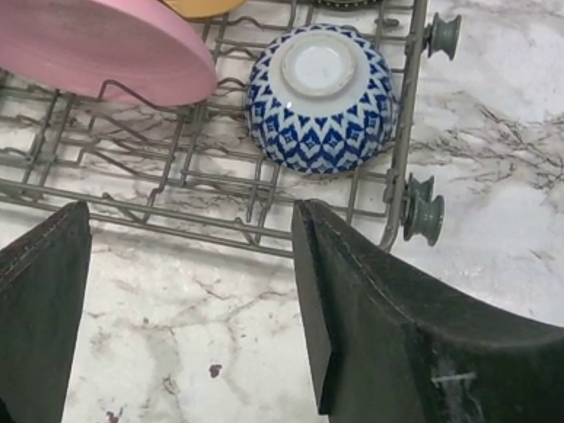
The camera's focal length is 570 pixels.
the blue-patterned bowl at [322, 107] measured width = 104 millimeters
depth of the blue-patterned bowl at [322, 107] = 383 millimeters
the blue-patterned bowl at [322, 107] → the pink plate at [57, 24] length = 189 millimeters
